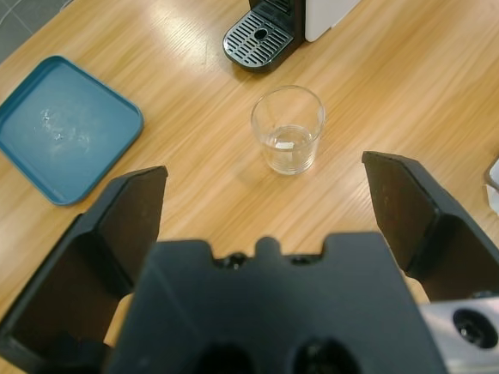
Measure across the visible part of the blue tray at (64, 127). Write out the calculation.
Physical span ≈ 17.1 cm
Edges: (23, 173), (102, 84)
Span in pixels = sqrt((102 - 23)^2 + (173 - 84)^2) = 119 px
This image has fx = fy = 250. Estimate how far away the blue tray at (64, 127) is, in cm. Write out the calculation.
Distance from the camera = focal length * physical span / span in pixels = 250 * 17.1 / 119 = 35.9 cm
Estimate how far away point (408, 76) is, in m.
0.334
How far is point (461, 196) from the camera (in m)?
0.286
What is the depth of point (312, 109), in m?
0.281
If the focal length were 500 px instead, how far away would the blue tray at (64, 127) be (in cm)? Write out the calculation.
Distance from the camera = focal length * physical span / span in pixels = 500 * 17.1 / 119 = 71.8 cm
